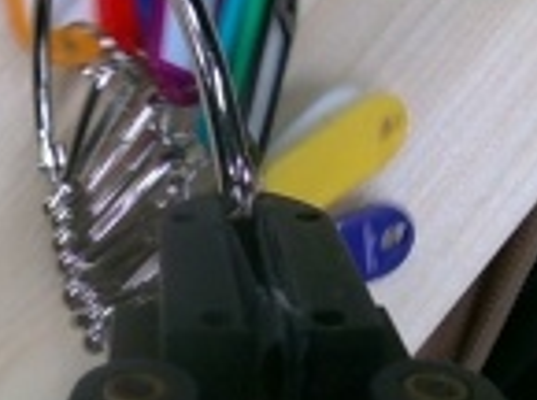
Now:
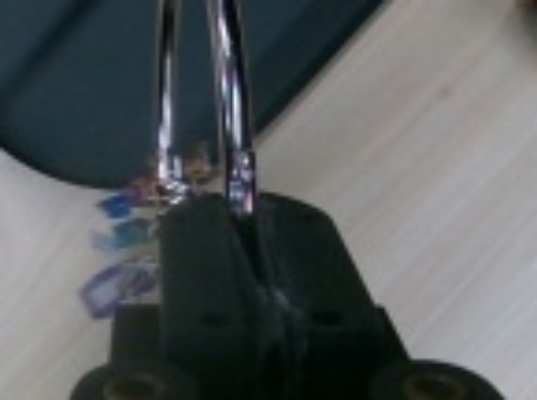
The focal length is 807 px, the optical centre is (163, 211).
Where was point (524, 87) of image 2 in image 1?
out of view
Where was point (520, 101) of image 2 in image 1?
out of view
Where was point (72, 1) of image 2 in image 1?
out of view
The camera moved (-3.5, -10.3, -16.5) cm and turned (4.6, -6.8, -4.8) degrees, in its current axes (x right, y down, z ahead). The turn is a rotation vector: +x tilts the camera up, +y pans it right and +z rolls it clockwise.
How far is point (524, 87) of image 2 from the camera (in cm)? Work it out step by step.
In image 1: out of view, so can't triangulate
Estimated depth ≈ 34.7 cm
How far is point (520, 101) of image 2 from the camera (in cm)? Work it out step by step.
In image 1: out of view, so can't triangulate
Estimated depth ≈ 34.8 cm
